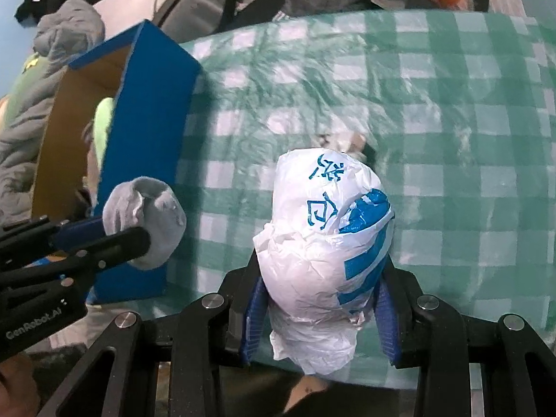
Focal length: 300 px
true width of the white plastic bag: 0.04m
